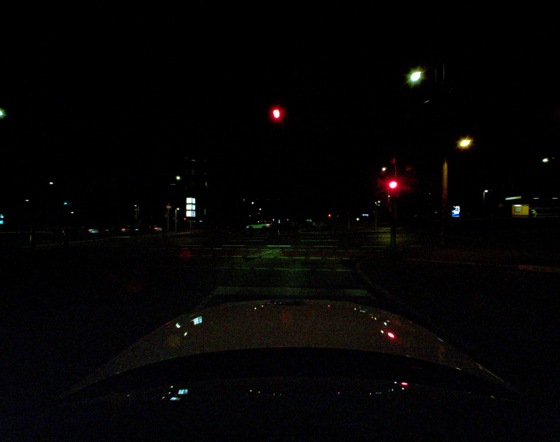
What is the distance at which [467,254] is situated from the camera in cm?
827

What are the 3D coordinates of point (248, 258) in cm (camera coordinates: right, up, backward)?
(-147, -161, -879)

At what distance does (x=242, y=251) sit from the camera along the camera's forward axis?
36.1 ft

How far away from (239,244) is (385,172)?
4562 centimetres

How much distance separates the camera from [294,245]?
13643 mm

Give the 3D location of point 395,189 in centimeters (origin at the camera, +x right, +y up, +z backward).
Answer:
(452, 122, -848)

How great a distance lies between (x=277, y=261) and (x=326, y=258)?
222 centimetres

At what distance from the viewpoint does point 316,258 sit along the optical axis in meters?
8.96

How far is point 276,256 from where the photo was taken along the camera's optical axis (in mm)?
9309

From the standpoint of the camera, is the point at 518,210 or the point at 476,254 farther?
the point at 518,210

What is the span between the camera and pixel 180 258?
8919 mm

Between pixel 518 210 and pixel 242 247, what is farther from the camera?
pixel 518 210

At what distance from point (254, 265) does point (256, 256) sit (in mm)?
1908

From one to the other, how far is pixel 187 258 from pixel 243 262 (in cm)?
277

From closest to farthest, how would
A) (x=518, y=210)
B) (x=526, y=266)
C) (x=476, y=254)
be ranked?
(x=526, y=266), (x=476, y=254), (x=518, y=210)

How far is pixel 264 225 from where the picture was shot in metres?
40.2

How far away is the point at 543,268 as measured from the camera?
5.73 m

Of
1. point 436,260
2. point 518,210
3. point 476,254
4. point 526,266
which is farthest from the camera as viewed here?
point 518,210

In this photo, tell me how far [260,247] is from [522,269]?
1078 centimetres

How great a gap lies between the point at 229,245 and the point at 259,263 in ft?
21.2

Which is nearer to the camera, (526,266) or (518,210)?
(526,266)

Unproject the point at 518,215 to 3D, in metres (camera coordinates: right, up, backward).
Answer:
(35.55, 0.57, -31.79)

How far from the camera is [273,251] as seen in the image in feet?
35.9
